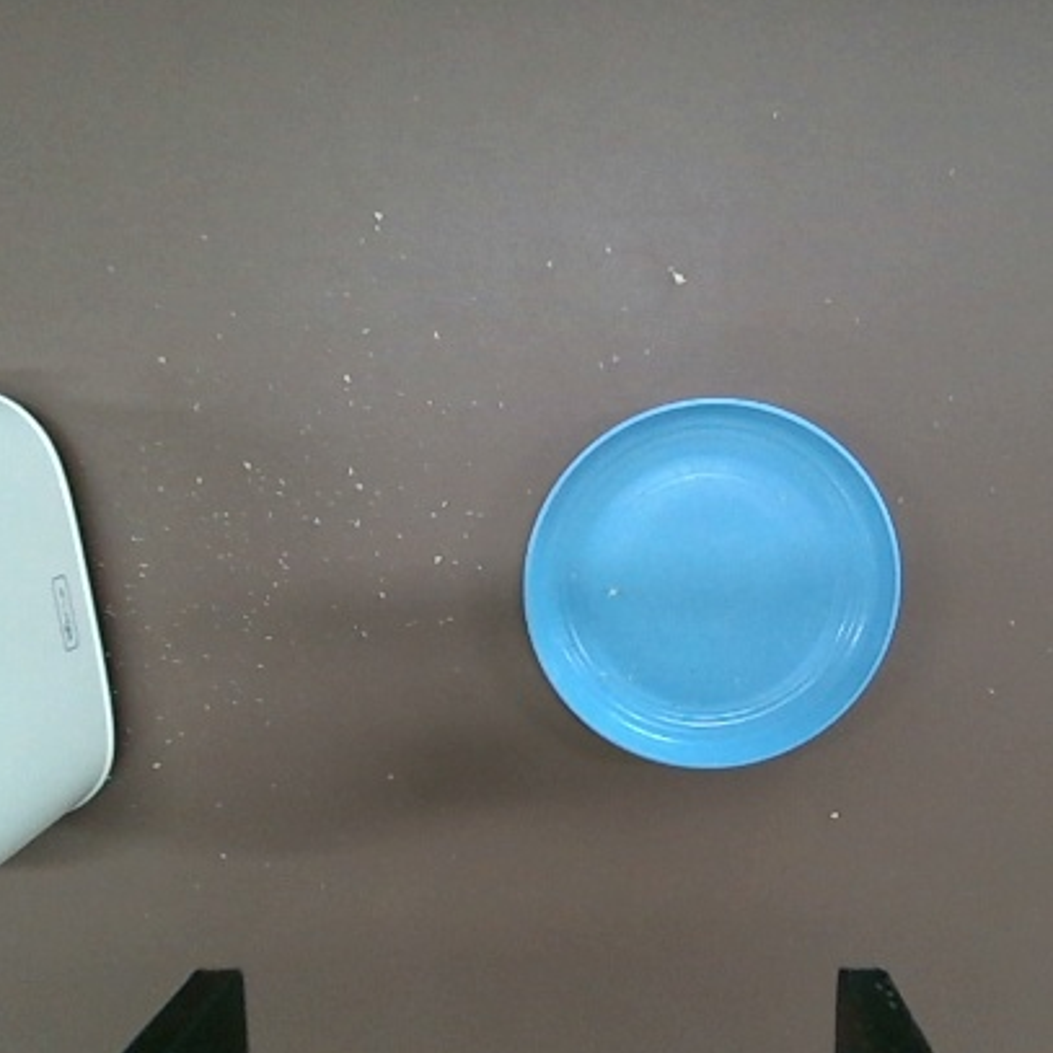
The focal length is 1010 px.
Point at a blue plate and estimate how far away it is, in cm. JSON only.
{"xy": [712, 560], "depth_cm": 54.0}
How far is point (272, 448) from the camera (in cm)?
52.5
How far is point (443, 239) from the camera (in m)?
0.507
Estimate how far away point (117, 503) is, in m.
0.528
